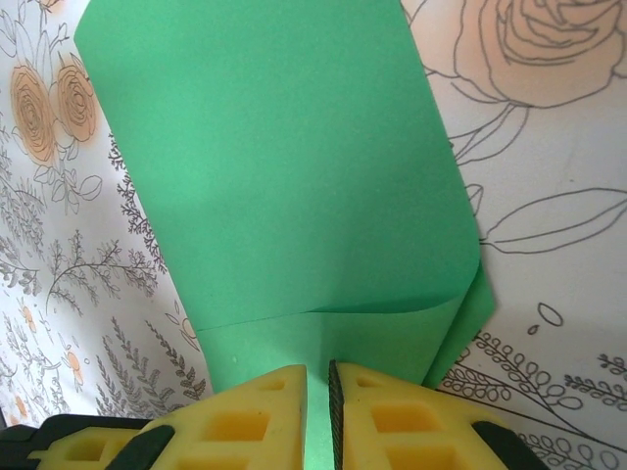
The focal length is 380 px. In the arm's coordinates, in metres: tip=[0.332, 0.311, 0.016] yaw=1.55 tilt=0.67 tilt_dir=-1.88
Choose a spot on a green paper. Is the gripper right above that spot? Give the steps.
Green paper: pixel (277, 127)
Spot straight below the gripper: (326, 375)
Error right in the image ≈ -0.011 m
Error up in the image ≈ 0.060 m
Image right, in the arm's axes = (cos(yaw), sin(yaw)) = (cos(1.55), sin(1.55)) = (0.021, 1.000)
Image up, in the arm's axes = (-sin(yaw), cos(yaw)) = (-1.000, 0.021)
Move = error right · image right + error up · image up = -0.011 · (0.021, 1.000) + 0.060 · (-1.000, 0.021) = (-0.060, -0.010) m
Goal = tip + move = (0.332, 0.311) + (-0.060, -0.010) = (0.272, 0.301) m
Length of the move = √((-0.060)² + (-0.010)²) = 0.061 m
Lined up (within 0.02 m)? 0.061 ≥ 0.02, so no
